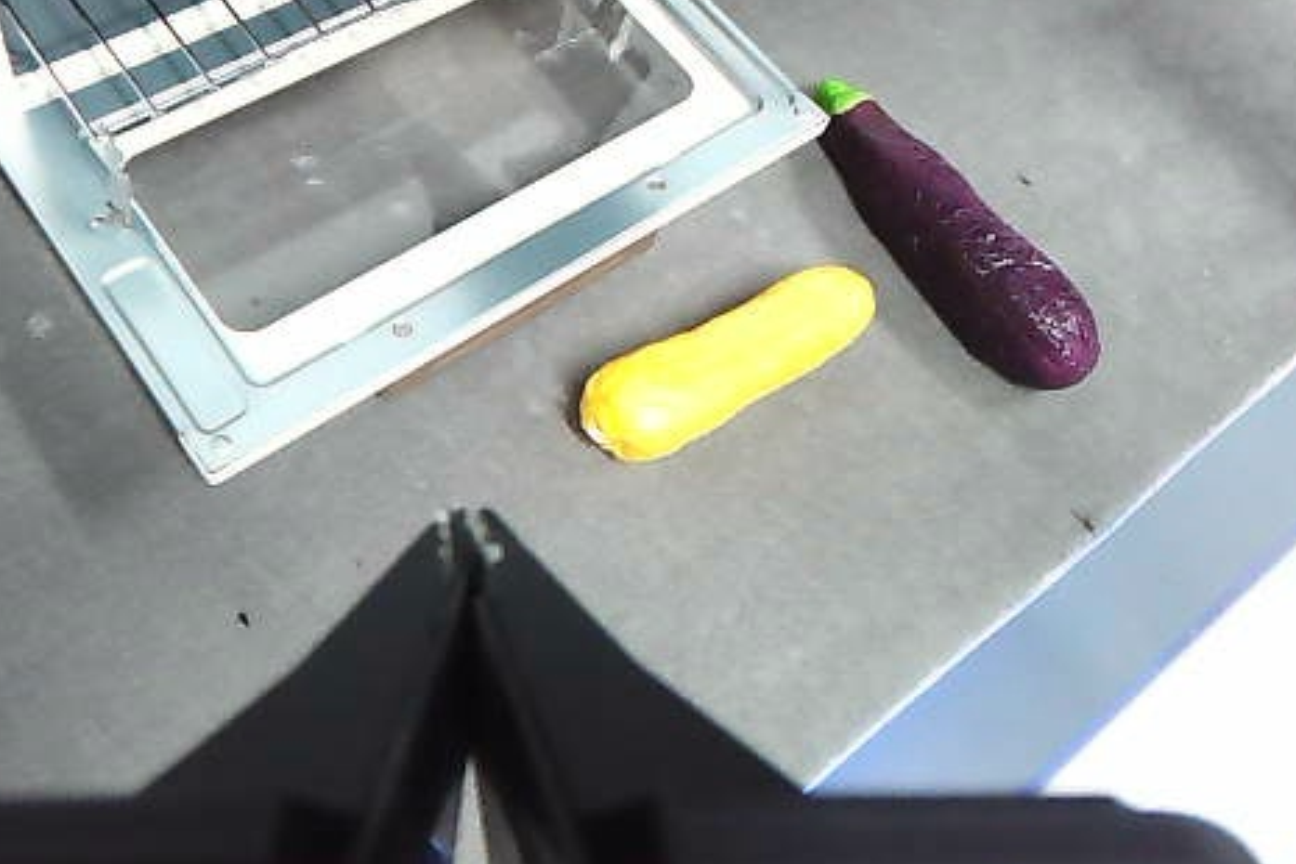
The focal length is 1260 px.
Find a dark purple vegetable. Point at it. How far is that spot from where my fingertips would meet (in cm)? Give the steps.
Where the fingertips would meet: at (476, 601), depth ~ 12.3 cm
Dark purple vegetable: at (993, 288), depth ~ 49.7 cm
Forward = object depth - fingertip depth = 49.7 - 12.3 = 37.4 cm
Right of the fingertips ~ 20.5 cm
Down from the fingertips ~ -3.3 cm
Total distance = sqrt(forward**2 + right**2 + down**2) = sqrt(37.4**2 + 20.5**2 + (-3.3)**2) = 42.8 cm
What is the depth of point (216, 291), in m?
0.488
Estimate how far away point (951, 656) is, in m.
0.453
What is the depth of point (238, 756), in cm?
8.3
